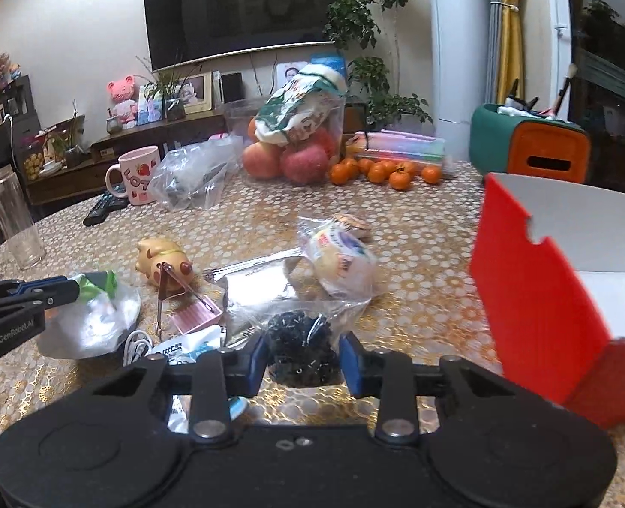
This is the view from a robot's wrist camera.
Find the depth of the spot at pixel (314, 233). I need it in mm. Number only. 293
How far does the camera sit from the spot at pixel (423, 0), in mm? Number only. 1283
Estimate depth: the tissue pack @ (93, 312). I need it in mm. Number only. 216
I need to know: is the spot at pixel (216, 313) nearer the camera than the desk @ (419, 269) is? yes
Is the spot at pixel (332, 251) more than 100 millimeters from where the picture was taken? yes
